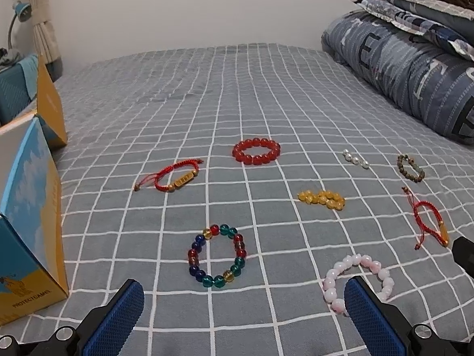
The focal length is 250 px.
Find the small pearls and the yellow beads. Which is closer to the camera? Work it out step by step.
Small pearls: pixel (355, 159), depth ≈ 36.0 cm
Yellow beads: pixel (322, 200), depth ≈ 29.4 cm
Depths: 29.4 < 36.0
Closer to the camera: yellow beads
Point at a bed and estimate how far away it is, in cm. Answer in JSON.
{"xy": [246, 82], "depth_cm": 73.7}
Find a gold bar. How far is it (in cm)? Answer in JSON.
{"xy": [185, 179], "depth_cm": 30.9}
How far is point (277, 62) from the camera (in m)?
0.884
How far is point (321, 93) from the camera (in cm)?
67.9
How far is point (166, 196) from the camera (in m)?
0.295
